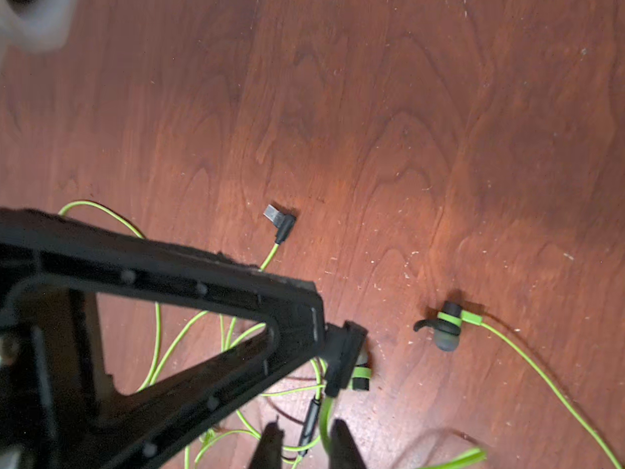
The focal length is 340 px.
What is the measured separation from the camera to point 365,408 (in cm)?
20.0

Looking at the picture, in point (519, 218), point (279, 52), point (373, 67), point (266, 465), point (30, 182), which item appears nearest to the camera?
point (266, 465)

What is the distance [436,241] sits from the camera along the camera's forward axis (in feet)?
0.615

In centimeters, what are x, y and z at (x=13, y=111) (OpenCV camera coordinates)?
(-27.5, -10.5, 31.0)

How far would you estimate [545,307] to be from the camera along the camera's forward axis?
0.557 feet

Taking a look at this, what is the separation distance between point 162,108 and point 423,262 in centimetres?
21.0

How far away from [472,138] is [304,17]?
123 mm

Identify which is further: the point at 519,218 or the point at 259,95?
the point at 259,95

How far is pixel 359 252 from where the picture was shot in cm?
20.2

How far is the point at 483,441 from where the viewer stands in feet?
0.586

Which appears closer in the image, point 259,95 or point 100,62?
point 259,95

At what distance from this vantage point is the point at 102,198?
273mm

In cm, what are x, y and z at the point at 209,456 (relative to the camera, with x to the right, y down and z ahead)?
(-7.5, 15.1, 23.8)

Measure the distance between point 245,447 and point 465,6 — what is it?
0.285 meters

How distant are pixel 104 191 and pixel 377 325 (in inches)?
9.23

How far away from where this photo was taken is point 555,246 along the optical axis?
6.64 inches

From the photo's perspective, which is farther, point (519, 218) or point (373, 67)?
point (373, 67)

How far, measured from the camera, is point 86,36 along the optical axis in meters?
0.277

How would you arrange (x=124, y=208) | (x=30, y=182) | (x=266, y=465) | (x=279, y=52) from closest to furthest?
(x=266, y=465) < (x=279, y=52) < (x=124, y=208) < (x=30, y=182)

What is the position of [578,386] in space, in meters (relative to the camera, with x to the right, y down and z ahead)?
(0.132, 0.070, 0.165)

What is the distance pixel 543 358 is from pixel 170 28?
1.006 ft

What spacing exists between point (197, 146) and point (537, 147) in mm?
208

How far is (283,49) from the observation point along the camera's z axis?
0.219 m
